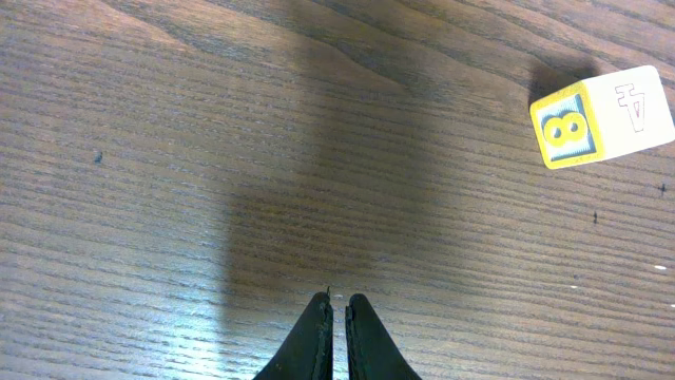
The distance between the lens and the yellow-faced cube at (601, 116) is 11.9 centimeters.
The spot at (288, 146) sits 13.2 centimeters from the camera.
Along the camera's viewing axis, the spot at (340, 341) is 12.8 centimeters out.
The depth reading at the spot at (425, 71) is 14.3 centimeters.
